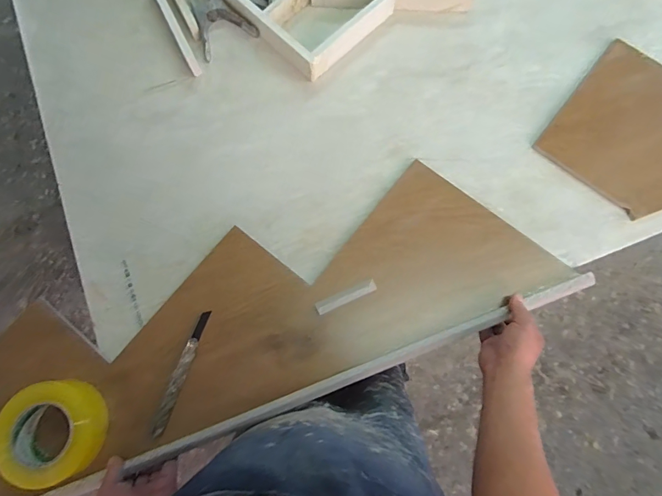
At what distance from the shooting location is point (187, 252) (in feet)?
2.14

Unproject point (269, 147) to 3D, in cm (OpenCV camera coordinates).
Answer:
(-10.7, -17.5, 69.0)

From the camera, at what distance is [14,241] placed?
1.58 metres

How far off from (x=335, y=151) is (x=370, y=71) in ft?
0.57

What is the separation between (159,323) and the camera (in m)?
0.62

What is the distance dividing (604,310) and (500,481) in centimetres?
130.7

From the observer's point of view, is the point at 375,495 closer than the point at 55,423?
Yes

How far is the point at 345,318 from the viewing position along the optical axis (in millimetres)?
620

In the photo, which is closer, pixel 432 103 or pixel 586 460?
pixel 432 103

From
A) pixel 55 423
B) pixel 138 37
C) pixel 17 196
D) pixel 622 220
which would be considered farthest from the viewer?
pixel 17 196

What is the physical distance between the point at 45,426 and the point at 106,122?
49.8 centimetres

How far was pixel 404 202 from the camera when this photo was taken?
674 mm

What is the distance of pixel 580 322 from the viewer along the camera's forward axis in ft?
4.88

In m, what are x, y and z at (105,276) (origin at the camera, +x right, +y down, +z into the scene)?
(-0.362, 0.045, 0.640)

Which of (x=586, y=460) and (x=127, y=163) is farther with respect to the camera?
(x=586, y=460)

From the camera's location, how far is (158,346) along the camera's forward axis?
1.986 feet

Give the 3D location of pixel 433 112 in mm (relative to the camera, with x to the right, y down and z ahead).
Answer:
(179, -237, 696)

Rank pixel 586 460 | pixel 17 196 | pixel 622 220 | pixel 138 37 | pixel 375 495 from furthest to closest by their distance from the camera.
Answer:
pixel 17 196 → pixel 586 460 → pixel 138 37 → pixel 622 220 → pixel 375 495

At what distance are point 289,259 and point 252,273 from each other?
0.06 m

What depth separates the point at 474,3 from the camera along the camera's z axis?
2.523ft

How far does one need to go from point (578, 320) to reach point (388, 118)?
1.25m

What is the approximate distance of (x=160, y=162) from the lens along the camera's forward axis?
27.06 inches

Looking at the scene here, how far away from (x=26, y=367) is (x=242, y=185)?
0.43 m
